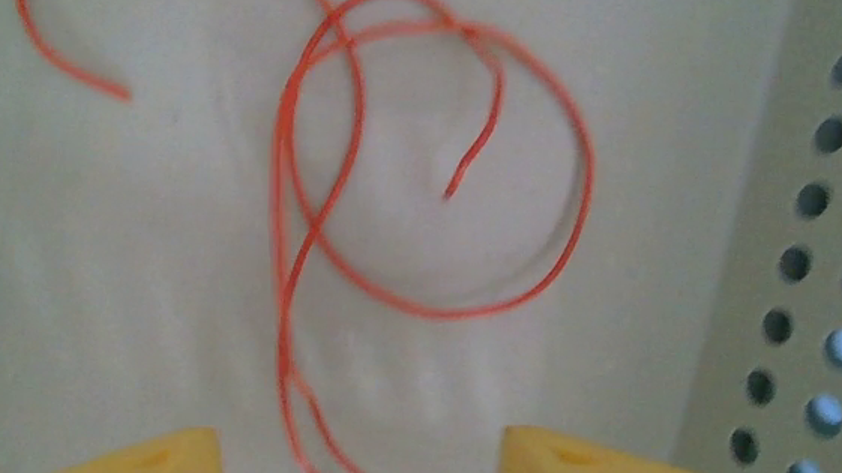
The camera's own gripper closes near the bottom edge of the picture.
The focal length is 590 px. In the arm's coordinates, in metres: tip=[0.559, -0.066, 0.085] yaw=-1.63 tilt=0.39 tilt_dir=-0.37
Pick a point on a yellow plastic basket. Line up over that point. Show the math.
Yellow plastic basket: at (769, 368)
Where the gripper would land: (331, 362)
Offset right in the picture ≈ 0.100 m
Offset up in the picture ≈ 0.000 m
Picture right, in the arm's axes = (cos(yaw), sin(yaw)) = (cos(-1.63), sin(-1.63)) = (-0.059, -0.998)
Picture up, in the arm's axes = (-sin(yaw), cos(yaw)) = (0.998, -0.059)
Move = offset right × picture right + offset up × picture up = 0.100 × (-0.059, -0.998) + 0.000 × (0.998, -0.059) = (-0.006, -0.100) m
Goal = tip + move = (0.559, -0.066) + (-0.006, -0.100) = (0.553, -0.166) m
Distance to move = √((-0.006)² + (-0.100)²) = 0.100 m
Lined up before the move (within 0.02 m)? 0.100 ≥ 0.02, so no
